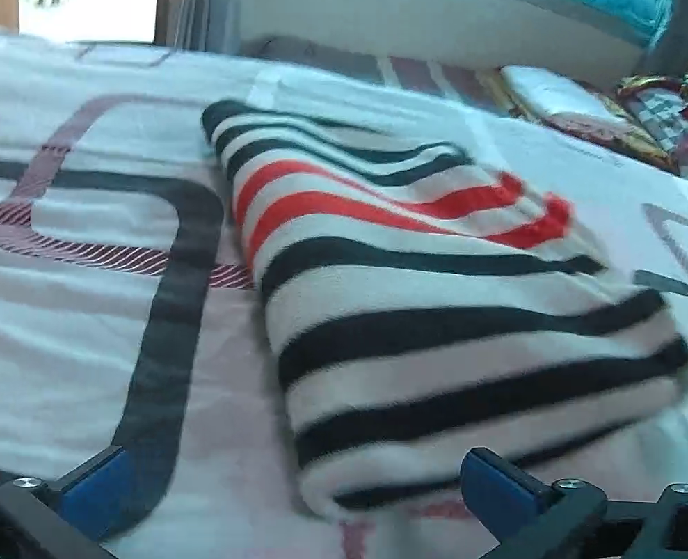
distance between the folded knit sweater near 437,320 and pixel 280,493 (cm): 9.3
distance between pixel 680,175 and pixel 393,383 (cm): 177.6
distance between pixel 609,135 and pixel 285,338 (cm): 155.2
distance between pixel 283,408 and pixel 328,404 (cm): 3.1
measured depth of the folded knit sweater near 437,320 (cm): 21.3
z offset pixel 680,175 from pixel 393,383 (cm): 129.7
